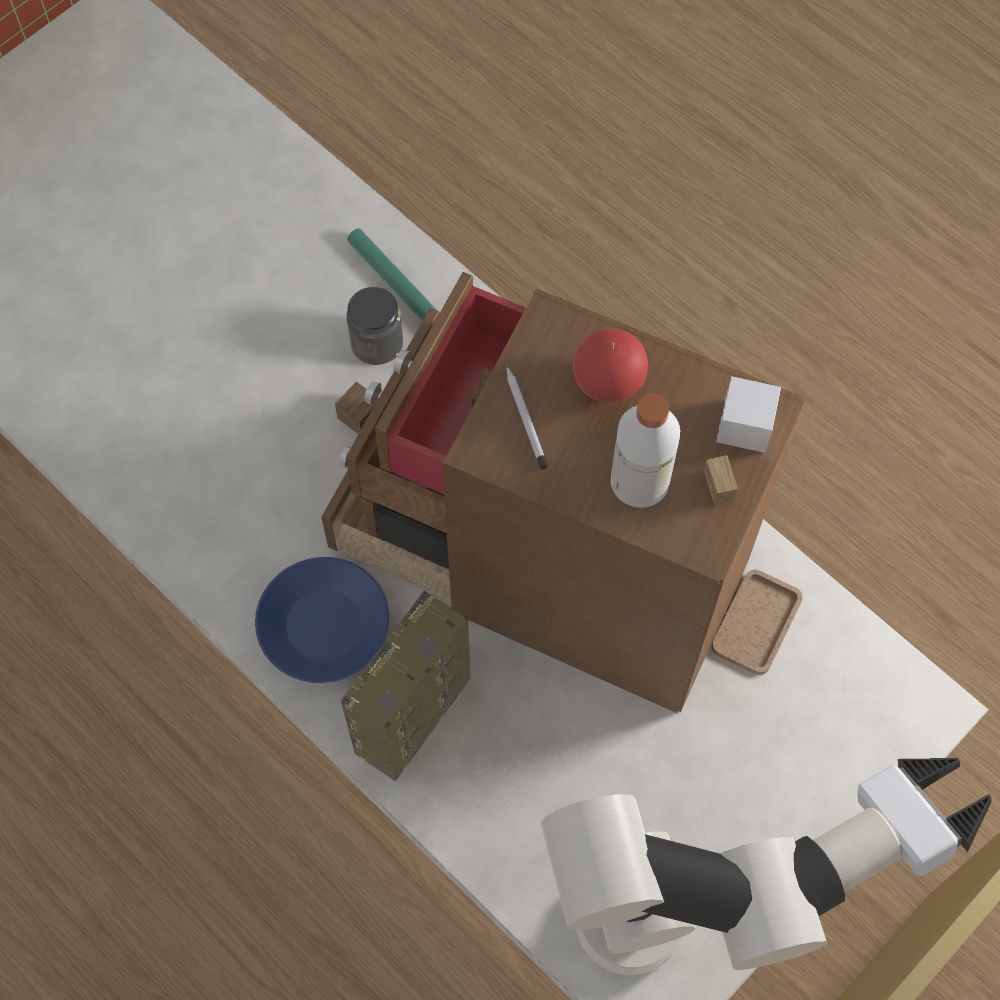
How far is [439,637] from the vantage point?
191.8 centimetres

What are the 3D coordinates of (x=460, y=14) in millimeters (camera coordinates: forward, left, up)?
(3485, 80, 980)

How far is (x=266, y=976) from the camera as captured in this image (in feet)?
8.872

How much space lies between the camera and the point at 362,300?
7.314 ft

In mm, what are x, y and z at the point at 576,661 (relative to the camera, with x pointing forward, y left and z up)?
(2102, -93, -197)

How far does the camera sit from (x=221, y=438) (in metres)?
2.253

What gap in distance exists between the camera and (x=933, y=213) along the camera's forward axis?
3292 mm

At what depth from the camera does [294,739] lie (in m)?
2.862

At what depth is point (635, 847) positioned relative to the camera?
163.3 centimetres

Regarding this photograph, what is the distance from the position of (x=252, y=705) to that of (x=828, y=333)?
1.246 meters

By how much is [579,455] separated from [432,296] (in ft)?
2.126

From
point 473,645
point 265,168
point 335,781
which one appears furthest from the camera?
point 335,781

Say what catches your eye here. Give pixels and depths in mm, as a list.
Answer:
- bottle (645, 452): 1631 mm
- tray (757, 622): 2147 mm

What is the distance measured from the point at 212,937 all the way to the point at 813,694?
1135 mm

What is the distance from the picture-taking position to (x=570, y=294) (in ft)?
10.552

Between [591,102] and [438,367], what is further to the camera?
[591,102]

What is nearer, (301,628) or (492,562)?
(492,562)

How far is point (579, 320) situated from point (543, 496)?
0.684 feet
